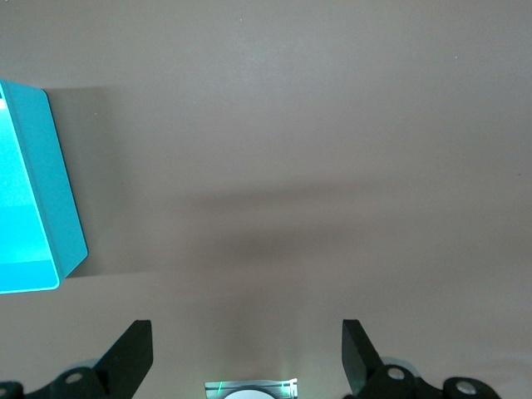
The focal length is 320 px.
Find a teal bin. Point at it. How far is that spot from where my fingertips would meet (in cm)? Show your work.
Where the fingertips would meet: at (248, 324), depth ≈ 16.4 cm
Teal bin: at (37, 249), depth ≈ 59.5 cm
Forward = object depth - fingertip depth = 59.5 - 16.4 = 43.1 cm
Right of the fingertips ≈ -42.0 cm
Down from the fingertips ≈ 2.5 cm
Distance = √(forward² + right² + down²) = √(43.1² + (-42.0)² + 2.5²) = 60.2 cm
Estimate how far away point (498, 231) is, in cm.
58.5
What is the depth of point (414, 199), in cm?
56.9
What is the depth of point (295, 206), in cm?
57.4
